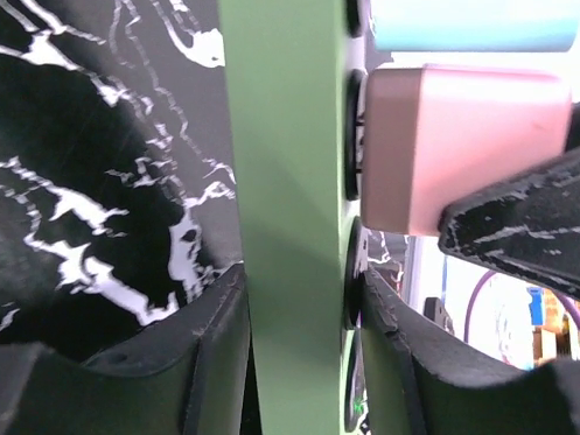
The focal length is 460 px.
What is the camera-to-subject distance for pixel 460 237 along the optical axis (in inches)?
4.13

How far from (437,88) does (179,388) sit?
0.080m

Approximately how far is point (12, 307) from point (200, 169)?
78mm

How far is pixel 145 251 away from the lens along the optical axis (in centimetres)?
14.5

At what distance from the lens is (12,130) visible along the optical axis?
0.114 metres

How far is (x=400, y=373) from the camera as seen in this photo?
79 mm

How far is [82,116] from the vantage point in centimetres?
13.0

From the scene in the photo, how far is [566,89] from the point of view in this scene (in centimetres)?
9.5

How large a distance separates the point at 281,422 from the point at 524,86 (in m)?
0.119

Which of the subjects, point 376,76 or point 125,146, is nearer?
point 376,76

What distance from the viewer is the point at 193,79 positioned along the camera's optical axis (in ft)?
0.557

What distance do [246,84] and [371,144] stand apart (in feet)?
0.107

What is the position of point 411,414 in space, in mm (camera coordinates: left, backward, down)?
(-19, -71, 31)

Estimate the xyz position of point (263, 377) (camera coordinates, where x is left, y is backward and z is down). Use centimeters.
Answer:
(0.8, -13.9, 4.9)

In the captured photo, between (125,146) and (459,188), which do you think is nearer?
(459,188)

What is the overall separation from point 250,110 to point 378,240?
21.7 cm

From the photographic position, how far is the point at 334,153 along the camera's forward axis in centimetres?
10.8

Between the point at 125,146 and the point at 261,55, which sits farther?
the point at 125,146

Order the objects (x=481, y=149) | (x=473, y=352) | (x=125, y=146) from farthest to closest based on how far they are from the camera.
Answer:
(x=125, y=146)
(x=481, y=149)
(x=473, y=352)

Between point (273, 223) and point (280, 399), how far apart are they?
0.060m

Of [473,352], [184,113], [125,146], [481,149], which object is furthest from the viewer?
[184,113]

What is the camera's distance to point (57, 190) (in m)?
0.123

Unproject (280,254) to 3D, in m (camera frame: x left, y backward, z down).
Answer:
(0.002, -0.122, 0.010)
